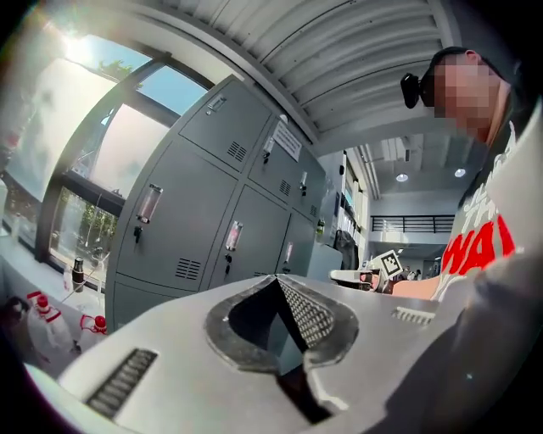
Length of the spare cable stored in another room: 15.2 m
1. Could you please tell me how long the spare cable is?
15.2 m
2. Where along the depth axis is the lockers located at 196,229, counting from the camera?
36.4 centimetres from the camera.
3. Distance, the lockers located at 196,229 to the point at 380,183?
roughly 751.3 centimetres
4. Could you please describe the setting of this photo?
It is an indoor room with grey metal lockers beside large windows, under a corrugated ceiling.
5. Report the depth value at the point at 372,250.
That's 540.4 centimetres.
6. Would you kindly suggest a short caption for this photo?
Gripper's view of a person near grey lockers
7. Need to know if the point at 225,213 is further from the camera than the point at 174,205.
Yes
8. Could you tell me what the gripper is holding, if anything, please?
Nothing that can be seen
